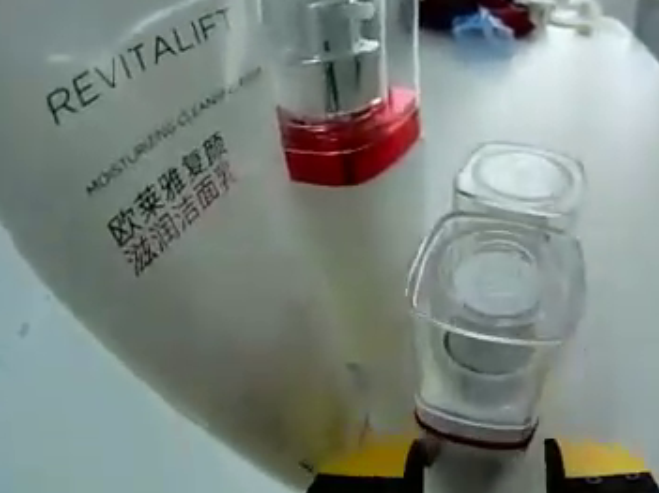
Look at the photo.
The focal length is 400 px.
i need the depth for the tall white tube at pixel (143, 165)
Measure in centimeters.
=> 4.8cm
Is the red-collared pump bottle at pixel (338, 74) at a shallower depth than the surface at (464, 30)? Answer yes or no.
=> Yes
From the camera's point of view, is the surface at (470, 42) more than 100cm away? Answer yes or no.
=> No
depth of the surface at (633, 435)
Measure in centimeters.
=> 12.2cm
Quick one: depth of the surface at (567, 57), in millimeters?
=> 570mm
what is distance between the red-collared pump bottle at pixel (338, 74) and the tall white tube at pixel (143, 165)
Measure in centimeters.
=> 5.2cm
